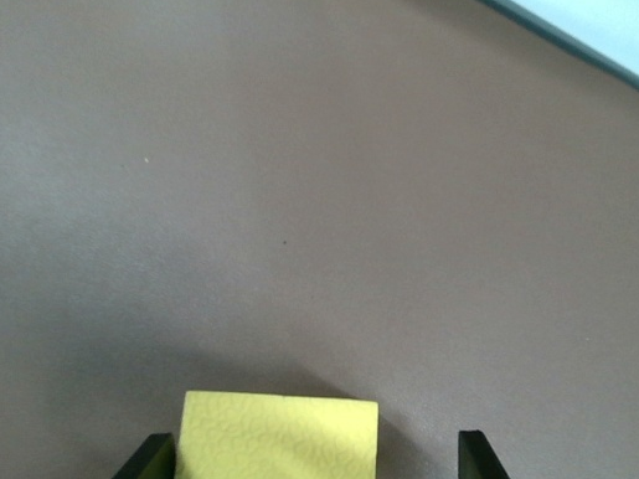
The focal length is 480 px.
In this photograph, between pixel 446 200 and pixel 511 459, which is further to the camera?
pixel 446 200

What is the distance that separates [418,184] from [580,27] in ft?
0.450

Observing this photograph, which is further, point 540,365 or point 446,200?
point 446,200

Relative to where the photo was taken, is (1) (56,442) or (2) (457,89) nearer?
(1) (56,442)

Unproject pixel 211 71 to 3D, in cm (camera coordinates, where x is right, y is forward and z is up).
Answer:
(-5.7, 26.2, 8.8)

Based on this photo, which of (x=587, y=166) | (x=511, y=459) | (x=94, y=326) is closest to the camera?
(x=511, y=459)

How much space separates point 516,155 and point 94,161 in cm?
21.1

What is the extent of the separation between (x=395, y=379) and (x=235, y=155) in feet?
0.434

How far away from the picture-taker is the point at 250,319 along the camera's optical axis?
8.47 inches

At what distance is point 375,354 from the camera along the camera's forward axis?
8.22 inches

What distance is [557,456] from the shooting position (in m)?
0.192

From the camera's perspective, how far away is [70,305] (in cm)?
21.8

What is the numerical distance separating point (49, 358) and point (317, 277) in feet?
0.396

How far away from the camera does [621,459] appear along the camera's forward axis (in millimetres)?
191

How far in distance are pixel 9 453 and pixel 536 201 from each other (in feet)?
0.851

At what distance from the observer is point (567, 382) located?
20.3 centimetres

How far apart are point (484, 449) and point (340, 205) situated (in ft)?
0.441

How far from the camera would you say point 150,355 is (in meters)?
0.210

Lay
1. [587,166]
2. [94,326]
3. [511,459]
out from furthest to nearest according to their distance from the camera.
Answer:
[587,166] > [94,326] > [511,459]

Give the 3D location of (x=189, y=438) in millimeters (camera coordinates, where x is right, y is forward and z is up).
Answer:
(-38, 139, -58)

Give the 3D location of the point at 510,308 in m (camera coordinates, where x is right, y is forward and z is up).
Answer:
(0.088, 0.215, -0.032)

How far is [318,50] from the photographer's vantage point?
0.266m

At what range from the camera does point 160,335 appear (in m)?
0.213
